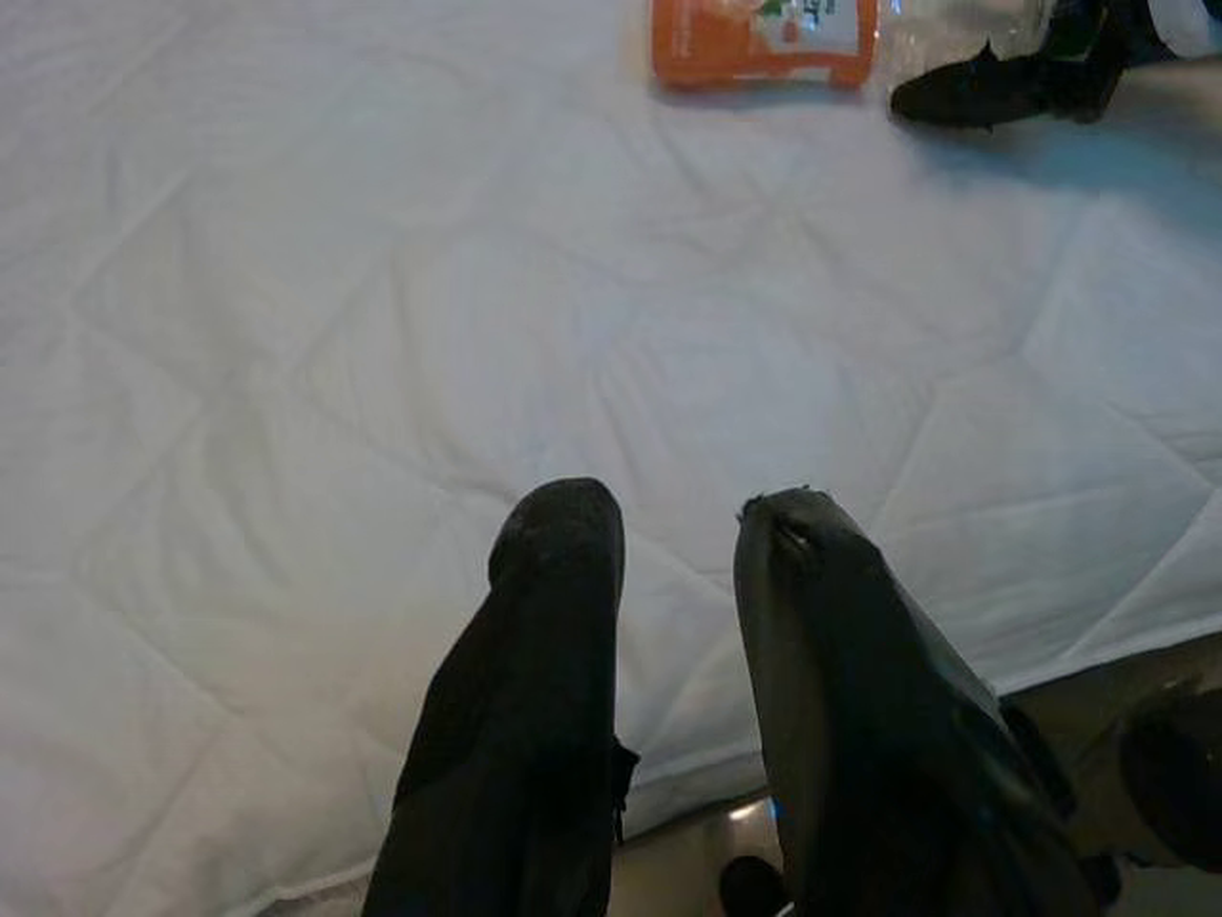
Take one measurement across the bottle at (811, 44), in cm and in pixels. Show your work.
Real size ≈ 16.6 cm
Edge pixels: (653, 44), (1037, 44)
Size in the image = 1037 - 653 = 384 px
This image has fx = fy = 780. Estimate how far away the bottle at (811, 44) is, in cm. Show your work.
Distance from the camera = focal length * real size / size in the image = 780 * 16.6 / 384 = 33.7 cm
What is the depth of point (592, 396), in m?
0.315
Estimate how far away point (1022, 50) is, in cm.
33.1
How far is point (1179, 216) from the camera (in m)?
0.318
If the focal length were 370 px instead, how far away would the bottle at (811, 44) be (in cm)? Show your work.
Distance from the camera = focal length * real size / size in the image = 370 * 16.6 / 384 = 16.0 cm
